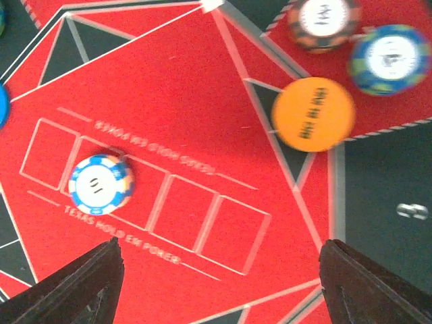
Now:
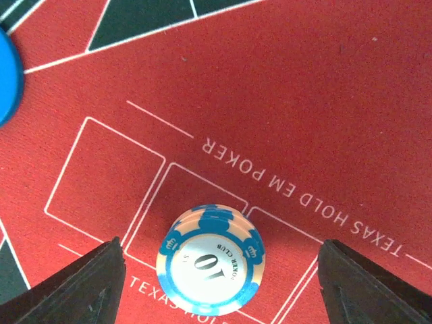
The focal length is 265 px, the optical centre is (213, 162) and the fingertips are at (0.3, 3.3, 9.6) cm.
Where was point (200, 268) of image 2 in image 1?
[91, 186]
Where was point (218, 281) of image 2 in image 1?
[100, 193]
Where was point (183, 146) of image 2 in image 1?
[86, 126]
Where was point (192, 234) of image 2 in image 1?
[85, 167]
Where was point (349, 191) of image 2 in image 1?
[176, 138]
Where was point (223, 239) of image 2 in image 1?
[100, 168]
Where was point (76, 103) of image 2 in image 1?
[34, 112]
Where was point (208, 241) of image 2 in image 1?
[93, 170]
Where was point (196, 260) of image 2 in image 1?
[89, 182]
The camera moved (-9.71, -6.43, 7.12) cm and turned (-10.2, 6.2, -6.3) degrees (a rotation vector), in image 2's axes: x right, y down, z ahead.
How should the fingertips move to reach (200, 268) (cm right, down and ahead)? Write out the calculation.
Match in image 1: (91, 186)
Lens distortion: small
Corrected for the turn = (91, 186) rotated by (10.2, -6.2, 6.3) degrees = (54, 123)
Disparity in x = 54 - 200 = -146 px
Pixels from centre = 54 - 213 = -159 px
Depth = (focal length * move right - pixels from centre * move ahead) / disparity = (265 * (-9.71) - (-159) * 7.12) / (-146) = (-2573.15 - (-1132.08)) / (-146) = -1441.07 / (-146) = 9.9 cm
Right of the camera = (x - centre x) * depth / focal length = (200 - 213) * 9.9 / 265 = -0.5 cm
Down from the camera = (y - centre y) * depth / focal length = (268 - 162) * 9.9 / 265 = 4.0 cm
From the fingertips = (right, down, depth) - fingertips = (-0.5, 4.0, 9.9) - (0.3, 3.3, 9.6) = (-0.8, 0.7, 0.3) cm
Between the fingers? yes
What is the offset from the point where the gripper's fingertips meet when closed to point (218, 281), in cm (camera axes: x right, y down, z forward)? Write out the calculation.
Match in image 1: (100, 193)
Lens distortion: small
Corrected for the turn = (100, 193) rotated by (10.2, -6.2, 6.3) degrees = (64, 131)
Disparity in x = 64 - 218 = -154 px
Pixels from centre = 64 - 213 = -149 px
Depth = (focal length * move right - pixels from centre * move ahead) / disparity = (265 * (-9.71) - (-149) * 7.12) / (-154) = (-2573.15 - (-1060.88)) / (-154) = -1512.27 / (-154) = 9.8 cm
Right of the camera = (x - centre x) * depth / focal length = (218 - 213) * 9.8 / 265 = 0.2 cm
Down from the camera = (y - centre y) * depth / focal length = (281 - 162) * 9.8 / 265 = 4.4 cm
From the fingertips = (right, down, depth) - fingertips = (0.2, 4.4, 9.8) - (0.3, 3.3, 9.6) = (-0.1, 1.1, 0.2) cm
Between the fingers? maybe
